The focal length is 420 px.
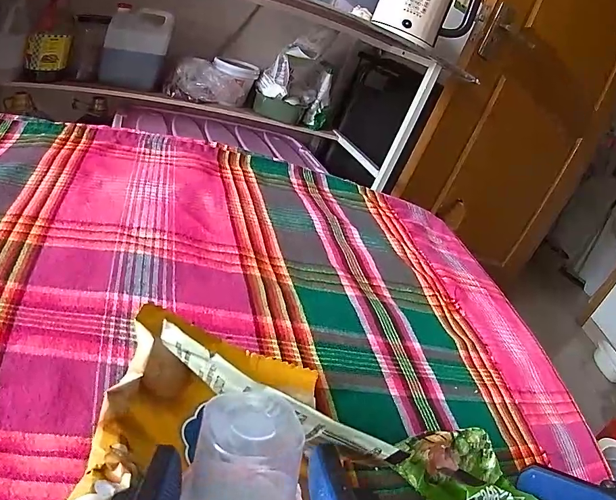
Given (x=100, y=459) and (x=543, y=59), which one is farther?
(x=543, y=59)

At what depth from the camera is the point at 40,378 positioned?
124 millimetres

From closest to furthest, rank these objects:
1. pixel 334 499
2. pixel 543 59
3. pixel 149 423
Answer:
pixel 334 499 → pixel 149 423 → pixel 543 59

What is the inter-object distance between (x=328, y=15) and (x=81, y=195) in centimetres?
73.2

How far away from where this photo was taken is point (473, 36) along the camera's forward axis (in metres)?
0.927

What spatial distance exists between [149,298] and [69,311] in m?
0.039

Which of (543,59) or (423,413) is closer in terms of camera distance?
(423,413)

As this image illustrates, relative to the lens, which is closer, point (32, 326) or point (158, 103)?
point (32, 326)

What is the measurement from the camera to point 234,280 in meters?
0.221

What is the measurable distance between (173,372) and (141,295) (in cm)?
5.8

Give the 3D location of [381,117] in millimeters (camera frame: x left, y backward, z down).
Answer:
(-210, -1120, -378)

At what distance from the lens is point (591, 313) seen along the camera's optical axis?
86.54 inches

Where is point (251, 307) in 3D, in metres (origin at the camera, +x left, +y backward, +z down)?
(0.028, -0.208, 0.029)

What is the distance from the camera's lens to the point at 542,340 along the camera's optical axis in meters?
1.722

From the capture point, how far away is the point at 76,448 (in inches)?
4.27

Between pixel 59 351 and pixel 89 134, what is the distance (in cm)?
24.4

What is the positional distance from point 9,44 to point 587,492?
1171 mm

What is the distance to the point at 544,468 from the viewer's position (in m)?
0.149

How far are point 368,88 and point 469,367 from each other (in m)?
1.083

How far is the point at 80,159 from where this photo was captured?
0.274 meters

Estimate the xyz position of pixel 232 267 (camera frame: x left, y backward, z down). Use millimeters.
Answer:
(42, -230, 9)

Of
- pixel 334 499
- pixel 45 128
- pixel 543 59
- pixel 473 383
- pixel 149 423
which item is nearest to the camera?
pixel 334 499

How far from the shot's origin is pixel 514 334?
323mm
